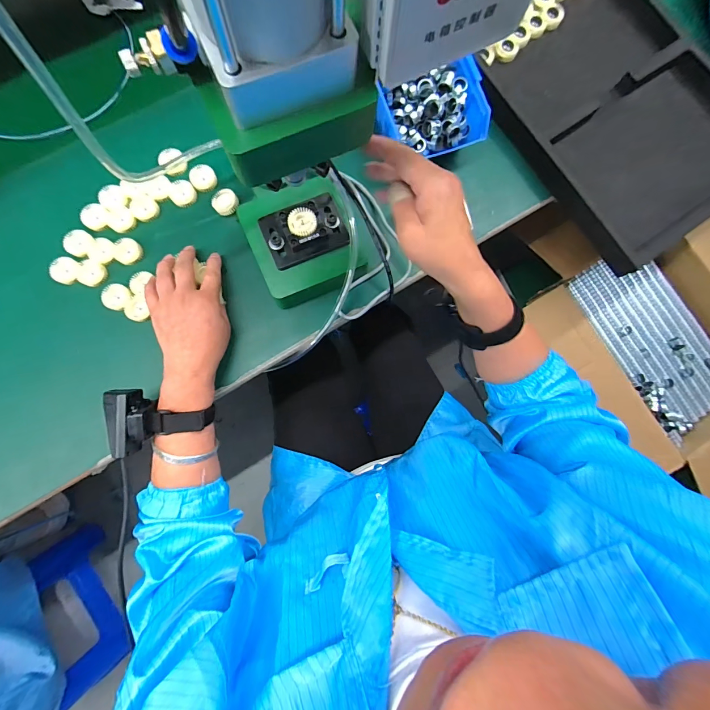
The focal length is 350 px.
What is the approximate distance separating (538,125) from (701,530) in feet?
1.66

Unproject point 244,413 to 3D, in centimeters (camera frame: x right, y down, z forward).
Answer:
(-41.0, 21.6, 128.9)

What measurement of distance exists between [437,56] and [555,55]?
19.17 inches

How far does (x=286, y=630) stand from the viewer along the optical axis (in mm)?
239

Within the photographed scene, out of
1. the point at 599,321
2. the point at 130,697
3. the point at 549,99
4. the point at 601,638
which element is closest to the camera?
the point at 601,638

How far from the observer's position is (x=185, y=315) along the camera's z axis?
0.38 meters

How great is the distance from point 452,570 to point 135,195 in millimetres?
542

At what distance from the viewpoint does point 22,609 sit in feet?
2.34

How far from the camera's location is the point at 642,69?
1.580 feet

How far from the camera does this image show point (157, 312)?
1.297ft

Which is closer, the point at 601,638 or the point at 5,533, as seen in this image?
the point at 601,638

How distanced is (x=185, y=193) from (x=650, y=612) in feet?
1.87

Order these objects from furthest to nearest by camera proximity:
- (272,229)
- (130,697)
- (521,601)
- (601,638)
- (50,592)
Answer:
(50,592) → (272,229) → (130,697) → (521,601) → (601,638)

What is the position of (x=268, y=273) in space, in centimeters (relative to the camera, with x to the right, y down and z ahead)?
(-10.3, -9.7, 41.1)

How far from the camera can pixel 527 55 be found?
514 mm

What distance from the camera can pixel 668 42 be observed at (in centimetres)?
49.4

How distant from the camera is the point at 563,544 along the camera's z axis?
0.21 meters

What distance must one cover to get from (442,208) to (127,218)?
0.40 metres

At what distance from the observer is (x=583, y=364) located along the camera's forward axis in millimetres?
636

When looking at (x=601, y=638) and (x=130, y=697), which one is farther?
(x=130, y=697)

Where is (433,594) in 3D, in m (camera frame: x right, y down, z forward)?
(0.049, 0.150, 0.218)

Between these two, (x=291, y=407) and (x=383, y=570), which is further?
(x=291, y=407)

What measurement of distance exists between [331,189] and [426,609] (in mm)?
422
